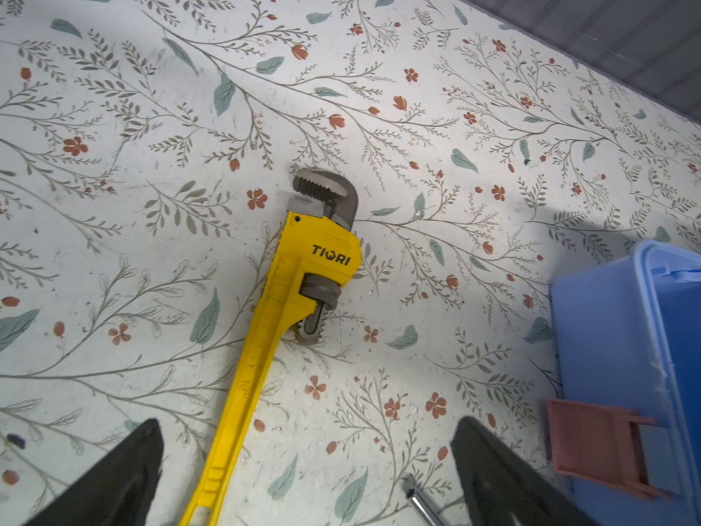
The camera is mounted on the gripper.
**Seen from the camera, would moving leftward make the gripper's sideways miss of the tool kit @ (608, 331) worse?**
yes

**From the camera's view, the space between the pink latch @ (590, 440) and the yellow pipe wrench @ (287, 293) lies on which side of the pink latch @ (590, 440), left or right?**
left

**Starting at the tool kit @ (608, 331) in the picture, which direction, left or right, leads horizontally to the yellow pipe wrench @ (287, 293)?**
left

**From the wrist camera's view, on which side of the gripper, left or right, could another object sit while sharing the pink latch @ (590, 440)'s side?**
right

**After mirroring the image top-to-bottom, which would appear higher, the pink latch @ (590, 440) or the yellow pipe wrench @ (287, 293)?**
the pink latch

